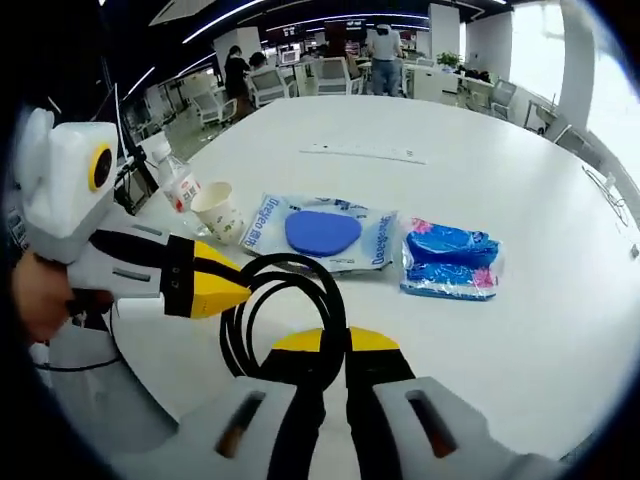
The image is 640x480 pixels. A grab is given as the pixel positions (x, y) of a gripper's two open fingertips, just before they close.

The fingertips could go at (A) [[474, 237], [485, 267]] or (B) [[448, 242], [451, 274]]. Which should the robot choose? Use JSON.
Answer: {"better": "B", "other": "off_balance"}

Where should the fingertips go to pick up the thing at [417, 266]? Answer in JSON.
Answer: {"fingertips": [[431, 236], [437, 275]]}

